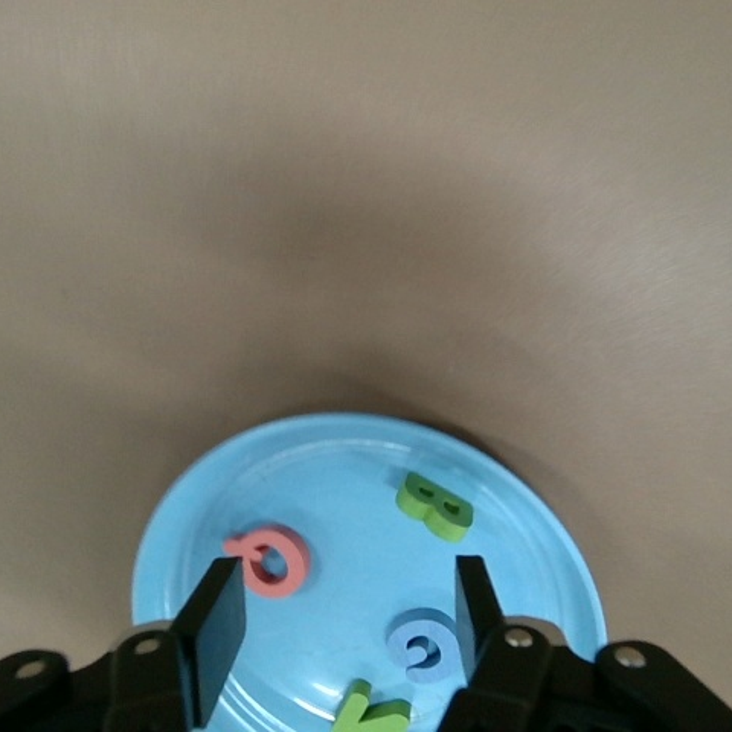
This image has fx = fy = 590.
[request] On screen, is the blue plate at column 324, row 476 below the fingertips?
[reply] no
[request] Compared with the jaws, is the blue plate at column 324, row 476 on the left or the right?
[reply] left
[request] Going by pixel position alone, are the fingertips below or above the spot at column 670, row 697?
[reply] above
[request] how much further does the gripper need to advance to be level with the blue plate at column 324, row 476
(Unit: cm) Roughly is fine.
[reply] 8 cm
